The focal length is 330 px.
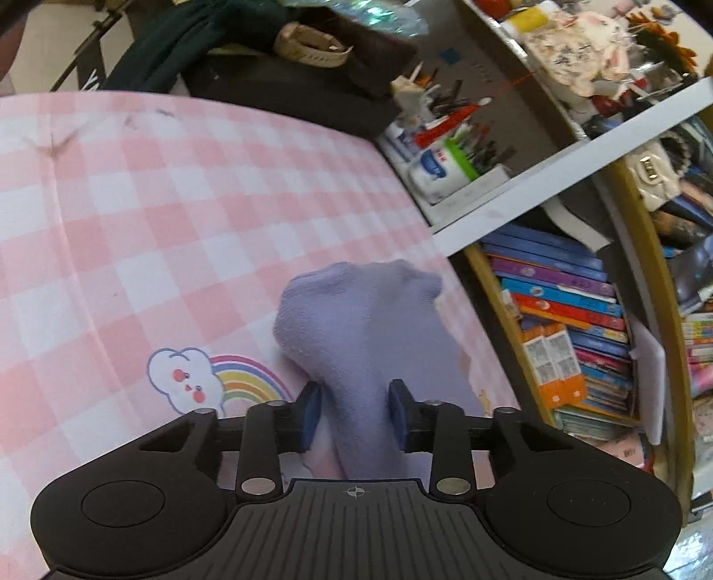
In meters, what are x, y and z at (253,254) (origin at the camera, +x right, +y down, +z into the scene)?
(-0.061, -0.032, 0.188)

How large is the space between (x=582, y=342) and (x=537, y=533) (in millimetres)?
599

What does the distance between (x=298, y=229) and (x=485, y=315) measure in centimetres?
41.4

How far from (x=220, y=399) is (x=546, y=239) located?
1.789 ft

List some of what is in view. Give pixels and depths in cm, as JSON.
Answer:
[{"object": "white bottle", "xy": [439, 167], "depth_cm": 50.4}]

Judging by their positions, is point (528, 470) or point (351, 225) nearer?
point (528, 470)

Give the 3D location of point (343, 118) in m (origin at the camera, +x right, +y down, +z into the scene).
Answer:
(-0.017, -0.247, 0.382)

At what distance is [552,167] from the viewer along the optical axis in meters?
0.38

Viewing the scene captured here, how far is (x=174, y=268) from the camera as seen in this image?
0.466ft

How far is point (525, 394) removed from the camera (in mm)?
535

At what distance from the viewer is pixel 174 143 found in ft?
0.55

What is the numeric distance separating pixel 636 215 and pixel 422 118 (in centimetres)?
43.1

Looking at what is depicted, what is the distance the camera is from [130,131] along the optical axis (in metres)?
0.14

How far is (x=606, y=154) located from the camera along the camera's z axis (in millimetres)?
330

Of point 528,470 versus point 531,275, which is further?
point 531,275

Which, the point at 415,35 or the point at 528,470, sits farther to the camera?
the point at 415,35

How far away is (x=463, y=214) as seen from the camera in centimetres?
47.2

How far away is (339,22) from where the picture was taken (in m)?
0.31
